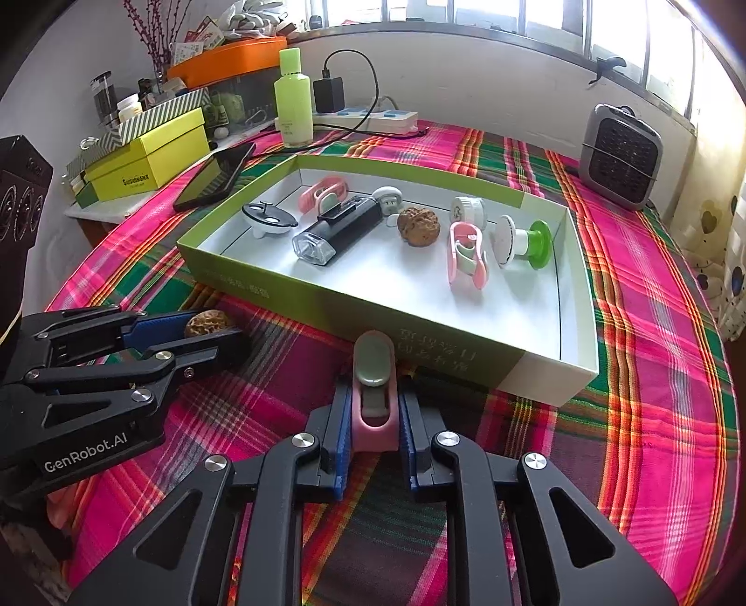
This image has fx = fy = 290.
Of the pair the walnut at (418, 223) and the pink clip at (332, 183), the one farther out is the pink clip.
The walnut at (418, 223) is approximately 28 millimetres in width.
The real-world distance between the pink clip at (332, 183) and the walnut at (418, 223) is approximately 98 millimetres.
